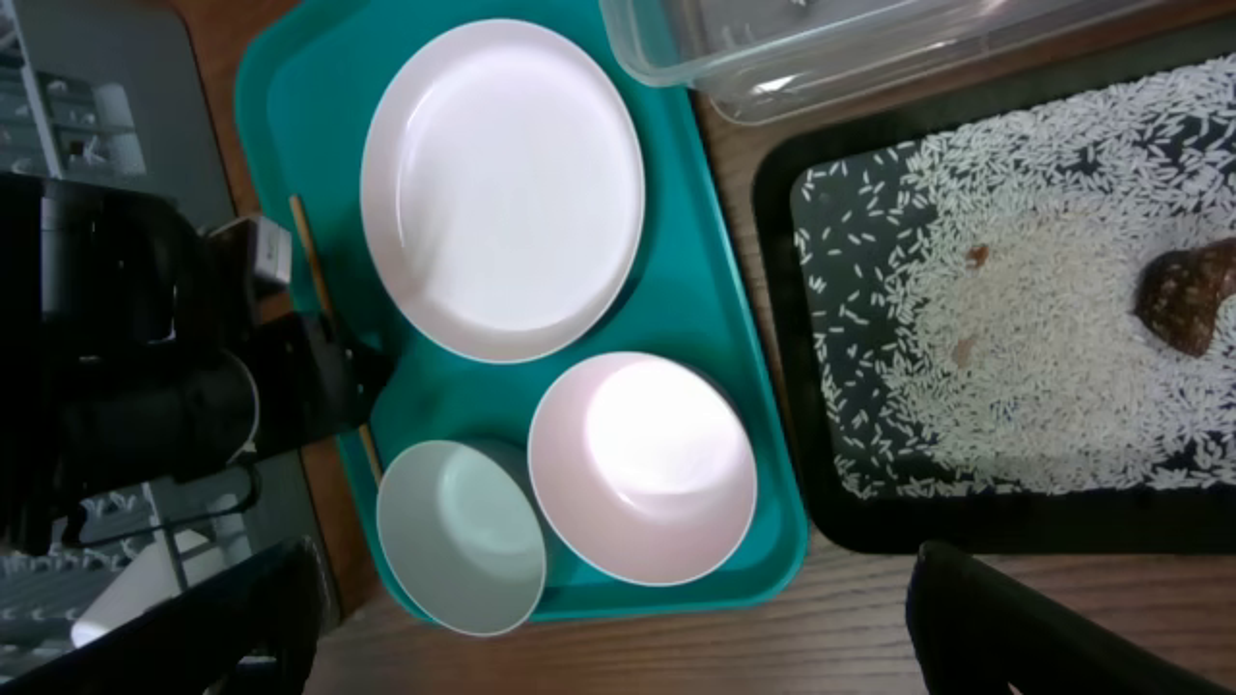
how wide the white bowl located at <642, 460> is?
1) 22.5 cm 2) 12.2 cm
2
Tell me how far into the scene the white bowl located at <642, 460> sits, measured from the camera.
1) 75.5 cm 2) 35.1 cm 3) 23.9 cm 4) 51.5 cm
2
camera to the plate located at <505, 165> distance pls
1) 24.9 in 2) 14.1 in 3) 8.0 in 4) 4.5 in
2
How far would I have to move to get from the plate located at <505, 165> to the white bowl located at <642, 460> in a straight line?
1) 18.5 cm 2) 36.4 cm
1
